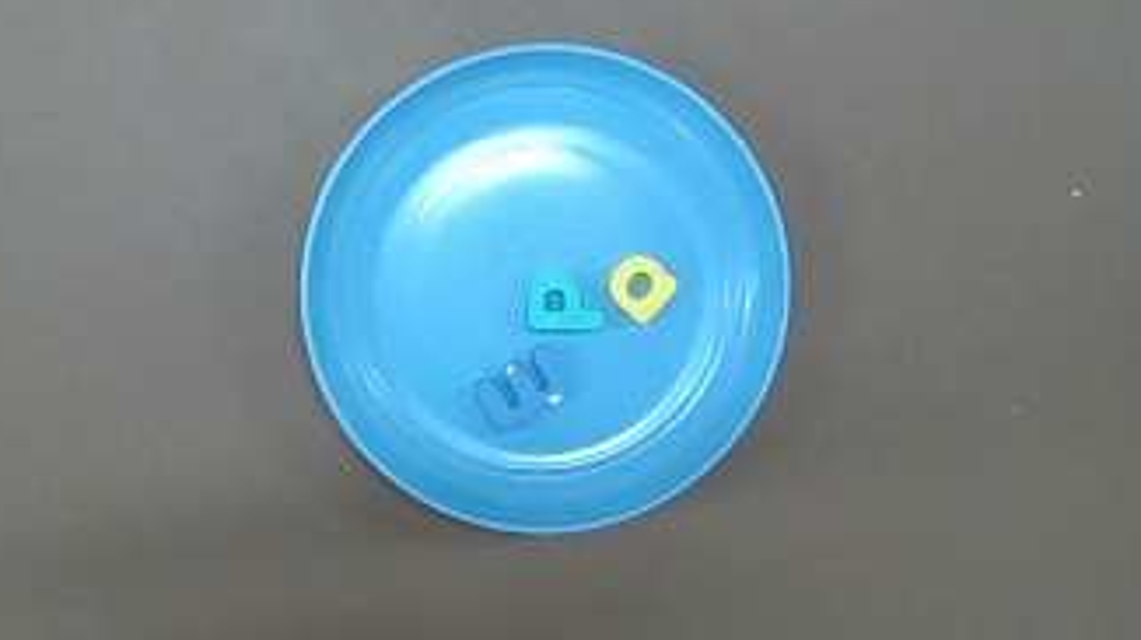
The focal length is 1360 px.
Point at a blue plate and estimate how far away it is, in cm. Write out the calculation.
Position in the image: (516, 382)
Edge pixels: (371, 462), (718, 116)
Span in the image = sqrt((718 - 371)^2 + (462 - 116)^2) = 490 px
Actual span ≈ 19.7 cm
Distance = focal length * actual span / span in the image = 1360 * 19.7 / 490 = 54.7 cm
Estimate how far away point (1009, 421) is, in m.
0.577
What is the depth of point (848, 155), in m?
0.570
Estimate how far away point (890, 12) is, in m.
0.568
